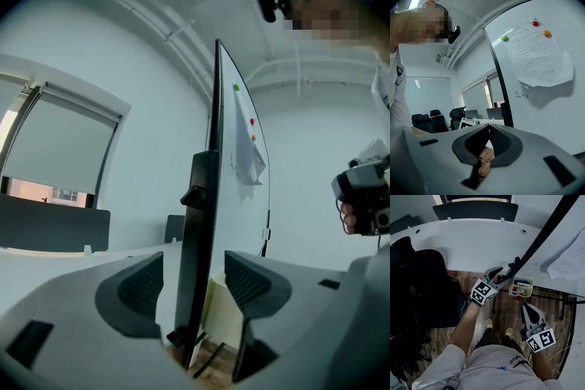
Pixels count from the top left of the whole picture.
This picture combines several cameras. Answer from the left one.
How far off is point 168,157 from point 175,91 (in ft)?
2.774

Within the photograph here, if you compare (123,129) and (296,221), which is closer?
(123,129)

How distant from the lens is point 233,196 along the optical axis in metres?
0.204

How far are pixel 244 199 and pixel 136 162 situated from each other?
31.68 inches

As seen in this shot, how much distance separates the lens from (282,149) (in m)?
1.260

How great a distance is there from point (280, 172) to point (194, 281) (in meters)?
1.612

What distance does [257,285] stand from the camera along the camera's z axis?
0.194 ft

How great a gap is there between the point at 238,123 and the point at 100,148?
920 millimetres

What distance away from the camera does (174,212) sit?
3.487ft

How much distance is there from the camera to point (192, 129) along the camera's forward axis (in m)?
1.315

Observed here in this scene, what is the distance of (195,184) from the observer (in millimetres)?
123

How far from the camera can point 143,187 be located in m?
0.836

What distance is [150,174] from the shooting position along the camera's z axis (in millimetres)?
885

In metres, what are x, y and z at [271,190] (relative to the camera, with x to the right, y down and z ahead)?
(0.942, -0.062, 1.281)

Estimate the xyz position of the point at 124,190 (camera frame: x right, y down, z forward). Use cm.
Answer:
(-48.4, -3.4, 71.9)

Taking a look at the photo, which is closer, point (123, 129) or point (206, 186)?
point (206, 186)
